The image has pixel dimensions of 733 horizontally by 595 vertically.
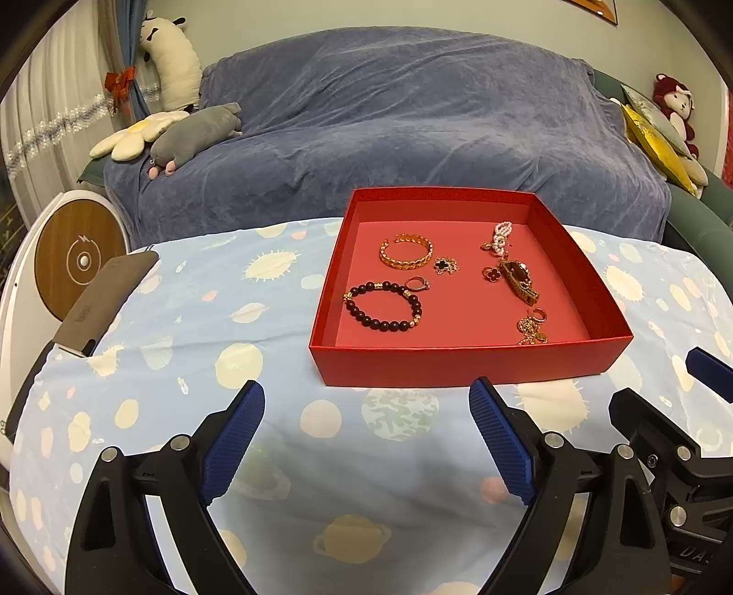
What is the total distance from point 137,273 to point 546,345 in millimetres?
506

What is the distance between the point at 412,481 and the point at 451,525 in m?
0.040

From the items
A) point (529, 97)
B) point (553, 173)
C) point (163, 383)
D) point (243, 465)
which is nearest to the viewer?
point (243, 465)

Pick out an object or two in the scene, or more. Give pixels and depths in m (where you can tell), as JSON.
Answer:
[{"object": "red clover ring", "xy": [491, 273]}, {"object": "black clover charm", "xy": [445, 266], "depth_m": 0.284}, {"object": "blue throw", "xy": [390, 124], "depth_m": 0.797}, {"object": "hoop", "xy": [542, 316]}, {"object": "gold cuff bracelet", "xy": [406, 252]}, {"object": "gold watch", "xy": [520, 282], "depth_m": 0.252}]

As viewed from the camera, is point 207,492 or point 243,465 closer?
point 207,492

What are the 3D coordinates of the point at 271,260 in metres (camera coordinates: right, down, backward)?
(-0.115, -0.057, -0.320)

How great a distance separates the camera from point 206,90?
98.8 centimetres

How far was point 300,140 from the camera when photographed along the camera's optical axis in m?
0.776

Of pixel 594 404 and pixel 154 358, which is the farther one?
pixel 154 358

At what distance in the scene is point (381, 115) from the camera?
0.876 m

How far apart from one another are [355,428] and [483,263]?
0.217 m

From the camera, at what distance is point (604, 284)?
0.595 ft

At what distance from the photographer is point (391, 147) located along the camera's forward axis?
0.682 m

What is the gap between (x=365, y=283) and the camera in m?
0.280

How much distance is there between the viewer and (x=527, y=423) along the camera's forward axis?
7.5cm

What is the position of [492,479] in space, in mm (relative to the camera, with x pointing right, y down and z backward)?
(79, 110, -145)

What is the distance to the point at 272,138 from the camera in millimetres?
828

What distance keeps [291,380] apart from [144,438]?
151 millimetres
